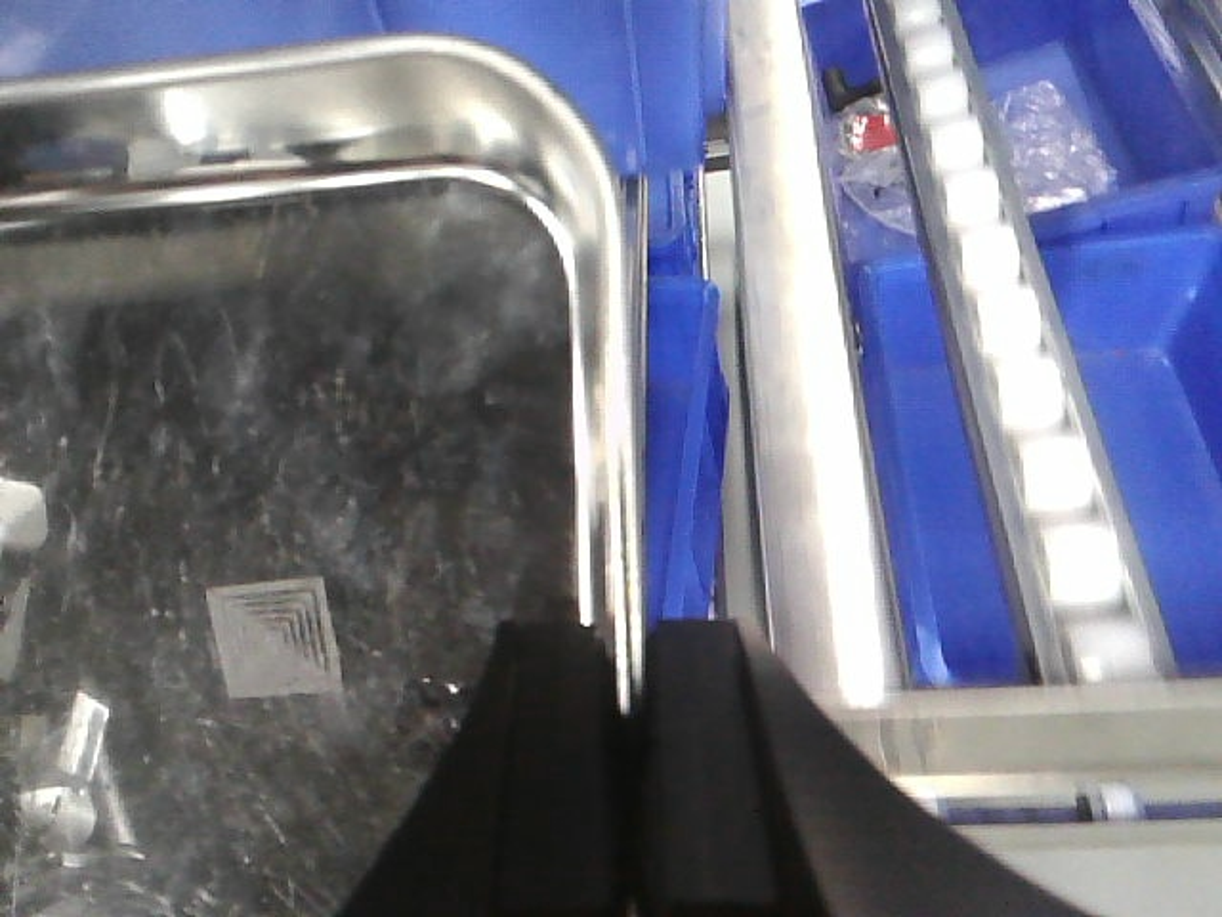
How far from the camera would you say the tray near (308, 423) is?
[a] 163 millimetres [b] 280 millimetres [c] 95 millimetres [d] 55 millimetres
a
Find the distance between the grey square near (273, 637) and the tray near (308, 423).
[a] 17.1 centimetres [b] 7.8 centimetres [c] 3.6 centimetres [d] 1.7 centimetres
c
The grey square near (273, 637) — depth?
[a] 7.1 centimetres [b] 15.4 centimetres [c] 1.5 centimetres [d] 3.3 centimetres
b
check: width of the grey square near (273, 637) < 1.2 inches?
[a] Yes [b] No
a
